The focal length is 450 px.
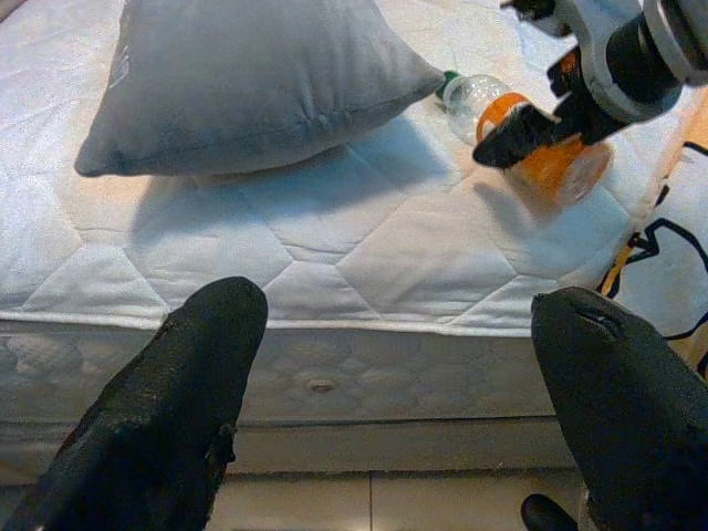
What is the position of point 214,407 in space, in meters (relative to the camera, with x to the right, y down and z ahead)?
(-0.024, 0.023, 0.073)

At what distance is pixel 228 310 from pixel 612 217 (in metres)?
0.364

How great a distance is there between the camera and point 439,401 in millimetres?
505

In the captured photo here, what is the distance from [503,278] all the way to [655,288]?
0.113m

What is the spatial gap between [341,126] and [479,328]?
7.79 inches

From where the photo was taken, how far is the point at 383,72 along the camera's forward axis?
302mm

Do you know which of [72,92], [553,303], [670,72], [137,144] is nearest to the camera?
[553,303]

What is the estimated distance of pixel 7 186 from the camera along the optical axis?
1.350 feet

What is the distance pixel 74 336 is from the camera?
40.9cm

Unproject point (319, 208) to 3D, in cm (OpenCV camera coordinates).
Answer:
(-3.3, -4.9, 37.5)

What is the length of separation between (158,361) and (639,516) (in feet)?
0.240

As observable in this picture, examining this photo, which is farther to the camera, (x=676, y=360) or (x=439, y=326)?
(x=439, y=326)

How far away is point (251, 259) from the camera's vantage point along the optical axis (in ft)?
1.211

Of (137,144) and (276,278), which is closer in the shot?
(137,144)

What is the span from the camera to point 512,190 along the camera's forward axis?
14.68 inches

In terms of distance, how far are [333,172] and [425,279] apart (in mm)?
122

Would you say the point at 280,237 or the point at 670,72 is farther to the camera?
the point at 280,237

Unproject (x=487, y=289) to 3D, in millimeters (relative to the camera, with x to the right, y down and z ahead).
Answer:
(104, 18, 363)

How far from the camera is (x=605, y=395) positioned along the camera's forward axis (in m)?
0.074

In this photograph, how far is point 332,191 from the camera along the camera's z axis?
381mm

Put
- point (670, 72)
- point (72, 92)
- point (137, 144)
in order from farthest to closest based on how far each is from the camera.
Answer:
point (72, 92)
point (137, 144)
point (670, 72)

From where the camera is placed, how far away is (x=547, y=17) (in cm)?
27.2

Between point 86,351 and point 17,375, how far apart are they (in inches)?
4.24
